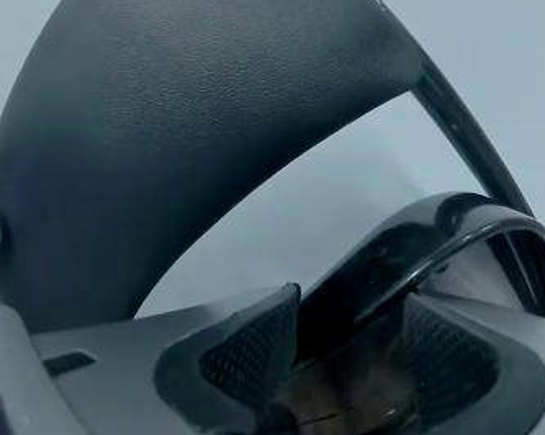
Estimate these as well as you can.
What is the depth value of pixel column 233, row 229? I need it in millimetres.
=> 383 mm
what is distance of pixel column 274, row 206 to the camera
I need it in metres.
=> 0.366 m
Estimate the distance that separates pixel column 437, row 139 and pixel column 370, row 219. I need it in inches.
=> 6.7 in
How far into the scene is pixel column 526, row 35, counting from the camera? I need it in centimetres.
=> 21.8 cm
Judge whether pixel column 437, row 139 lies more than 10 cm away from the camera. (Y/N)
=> Y
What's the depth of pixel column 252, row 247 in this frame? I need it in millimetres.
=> 390 mm
